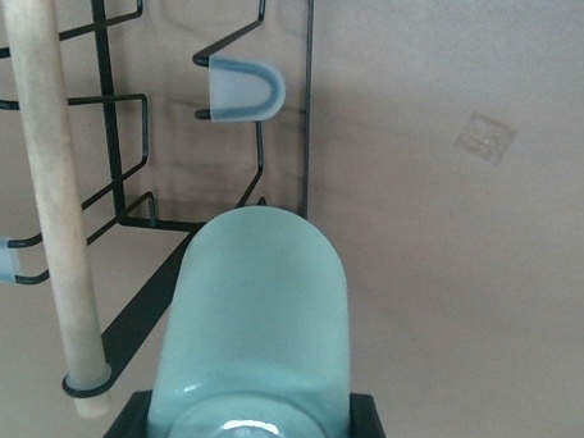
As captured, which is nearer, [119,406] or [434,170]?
[434,170]

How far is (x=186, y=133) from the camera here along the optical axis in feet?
1.059

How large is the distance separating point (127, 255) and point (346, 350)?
9.72 inches

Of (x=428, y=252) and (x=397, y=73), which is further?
(x=428, y=252)

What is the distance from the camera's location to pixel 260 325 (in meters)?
0.139

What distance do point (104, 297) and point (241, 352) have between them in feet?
0.912

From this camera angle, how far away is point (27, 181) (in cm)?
34.8

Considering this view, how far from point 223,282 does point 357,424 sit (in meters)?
0.060

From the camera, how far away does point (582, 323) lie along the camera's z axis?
0.336 m

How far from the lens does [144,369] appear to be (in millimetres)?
397

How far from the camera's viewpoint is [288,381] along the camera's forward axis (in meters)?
0.125

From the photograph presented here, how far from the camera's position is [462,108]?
0.297 meters

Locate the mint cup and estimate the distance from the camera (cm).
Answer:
(255, 351), 13.0 cm

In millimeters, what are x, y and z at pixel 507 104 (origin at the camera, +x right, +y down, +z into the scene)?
(126, -67, 293)

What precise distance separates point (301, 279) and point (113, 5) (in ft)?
0.746

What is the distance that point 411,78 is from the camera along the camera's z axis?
0.965ft

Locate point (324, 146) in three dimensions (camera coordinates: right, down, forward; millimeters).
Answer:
(21, -45, 315)

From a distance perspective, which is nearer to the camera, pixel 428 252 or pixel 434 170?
pixel 434 170
